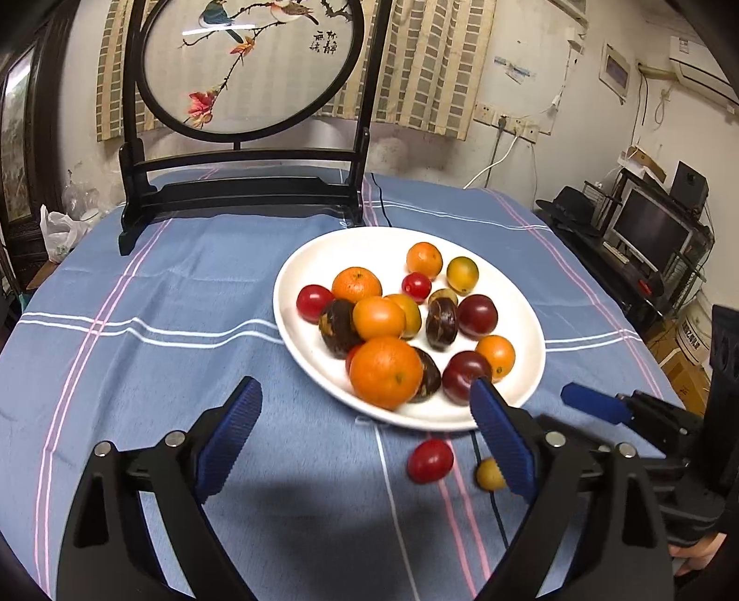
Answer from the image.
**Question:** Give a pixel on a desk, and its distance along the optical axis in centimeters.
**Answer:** 183,286, 26 centimeters

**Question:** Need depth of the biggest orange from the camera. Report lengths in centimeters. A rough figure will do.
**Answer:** 15

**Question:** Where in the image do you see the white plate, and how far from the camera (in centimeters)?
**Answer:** 299,277, 26 centimeters

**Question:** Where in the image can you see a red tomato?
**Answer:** 429,460

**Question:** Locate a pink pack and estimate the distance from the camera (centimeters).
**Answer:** no pink pack visible

